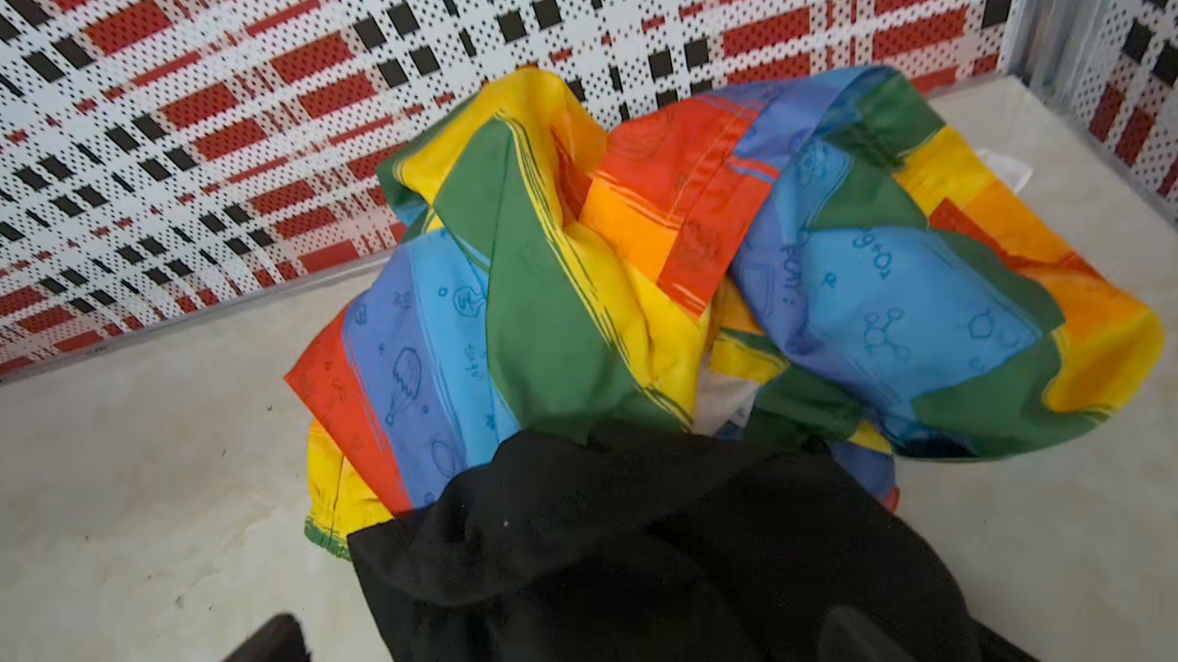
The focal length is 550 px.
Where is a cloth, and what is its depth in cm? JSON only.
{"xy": [770, 261], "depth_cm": 21.9}
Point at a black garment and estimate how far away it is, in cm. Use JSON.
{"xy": [688, 648], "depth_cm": 16.5}
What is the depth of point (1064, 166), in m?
0.362
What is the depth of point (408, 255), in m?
0.277
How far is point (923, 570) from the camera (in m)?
0.157
